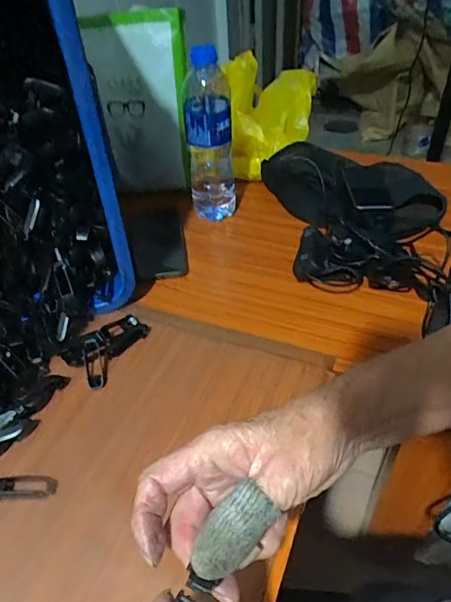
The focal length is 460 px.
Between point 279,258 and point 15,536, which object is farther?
point 279,258

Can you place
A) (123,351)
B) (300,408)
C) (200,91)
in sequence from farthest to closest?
(200,91)
(123,351)
(300,408)

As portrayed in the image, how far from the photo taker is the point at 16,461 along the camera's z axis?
42.9 cm

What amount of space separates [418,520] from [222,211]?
0.560 meters

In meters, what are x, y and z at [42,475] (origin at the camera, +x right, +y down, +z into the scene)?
(-0.166, 0.158, 0.419)

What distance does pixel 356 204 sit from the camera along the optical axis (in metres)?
0.620

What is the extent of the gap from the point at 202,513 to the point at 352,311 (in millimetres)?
364

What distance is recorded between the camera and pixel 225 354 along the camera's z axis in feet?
1.702

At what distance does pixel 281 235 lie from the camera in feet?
2.248

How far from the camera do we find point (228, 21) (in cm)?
188.1

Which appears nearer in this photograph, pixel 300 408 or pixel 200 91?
pixel 300 408

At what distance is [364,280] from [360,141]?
236.4cm

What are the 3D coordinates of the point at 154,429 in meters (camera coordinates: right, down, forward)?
(-0.070, 0.127, 0.460)

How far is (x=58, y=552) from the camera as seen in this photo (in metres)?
0.375

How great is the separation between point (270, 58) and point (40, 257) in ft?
4.928

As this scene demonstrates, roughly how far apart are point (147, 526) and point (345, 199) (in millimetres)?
522

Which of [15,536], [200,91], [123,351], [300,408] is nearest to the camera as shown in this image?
[300,408]

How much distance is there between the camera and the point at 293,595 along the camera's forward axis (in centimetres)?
86.3

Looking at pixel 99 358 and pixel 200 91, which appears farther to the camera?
pixel 200 91

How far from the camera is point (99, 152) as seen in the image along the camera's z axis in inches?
17.16

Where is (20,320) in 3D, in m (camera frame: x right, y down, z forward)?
(-0.225, 0.022, 0.510)

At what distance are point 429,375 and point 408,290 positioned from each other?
0.327 metres

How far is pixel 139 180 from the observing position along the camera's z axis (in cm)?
76.6
